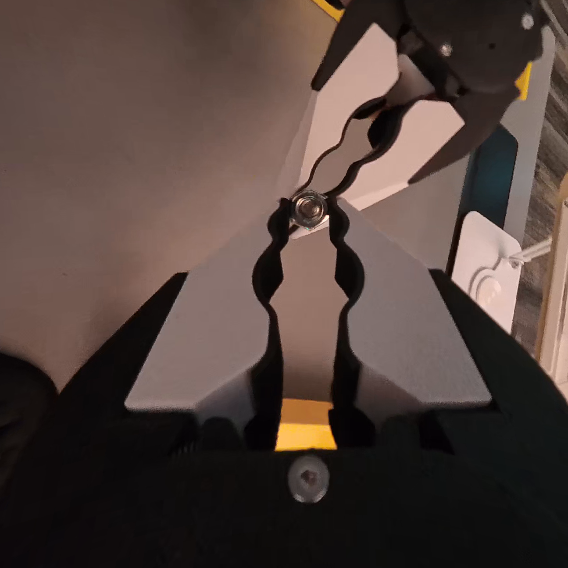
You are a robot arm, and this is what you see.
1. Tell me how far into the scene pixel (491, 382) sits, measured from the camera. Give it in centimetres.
7 centimetres.
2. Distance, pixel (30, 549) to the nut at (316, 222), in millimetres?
123 millimetres.
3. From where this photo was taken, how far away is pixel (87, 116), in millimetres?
261 millimetres.
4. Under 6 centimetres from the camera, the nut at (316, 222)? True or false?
False.
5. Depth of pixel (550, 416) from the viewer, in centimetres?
6 centimetres.
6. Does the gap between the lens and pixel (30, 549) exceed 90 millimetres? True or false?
False.
